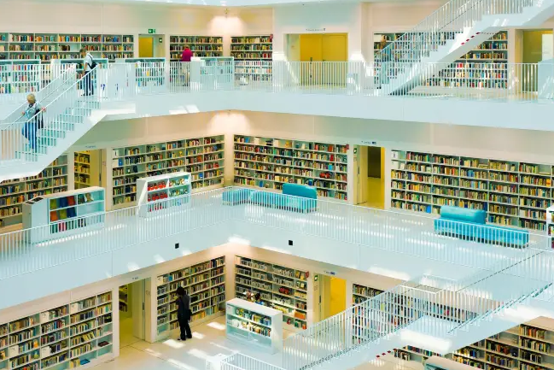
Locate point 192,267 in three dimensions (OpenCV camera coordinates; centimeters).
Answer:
(-216, 210, 2002)

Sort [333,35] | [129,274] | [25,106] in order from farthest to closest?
[333,35] → [129,274] → [25,106]

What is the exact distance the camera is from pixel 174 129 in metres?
21.1

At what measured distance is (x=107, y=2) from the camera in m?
19.5

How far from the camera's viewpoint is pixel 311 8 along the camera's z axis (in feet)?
69.1

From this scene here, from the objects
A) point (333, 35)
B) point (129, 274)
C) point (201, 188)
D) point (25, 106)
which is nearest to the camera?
point (25, 106)

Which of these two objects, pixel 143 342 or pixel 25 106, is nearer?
pixel 25 106

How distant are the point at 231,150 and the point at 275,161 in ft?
5.33

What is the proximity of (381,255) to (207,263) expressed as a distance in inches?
242

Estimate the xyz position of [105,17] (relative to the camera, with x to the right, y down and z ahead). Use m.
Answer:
(-4.38, -4.27, 19.76)

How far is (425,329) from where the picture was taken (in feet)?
43.4

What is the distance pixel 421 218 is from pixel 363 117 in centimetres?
270

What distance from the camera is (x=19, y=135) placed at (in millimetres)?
14767

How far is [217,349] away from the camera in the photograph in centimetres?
1842

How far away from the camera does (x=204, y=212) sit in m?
17.5

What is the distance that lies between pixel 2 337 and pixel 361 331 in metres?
7.16

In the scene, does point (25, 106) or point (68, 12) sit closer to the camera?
point (25, 106)

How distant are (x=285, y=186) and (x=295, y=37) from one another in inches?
223

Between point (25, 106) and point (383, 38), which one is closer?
point (25, 106)

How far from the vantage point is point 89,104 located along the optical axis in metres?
15.5

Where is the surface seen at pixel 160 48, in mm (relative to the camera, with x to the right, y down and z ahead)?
(-3233, -3803, 21583)

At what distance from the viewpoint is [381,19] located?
66.0ft

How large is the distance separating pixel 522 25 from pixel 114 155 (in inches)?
401
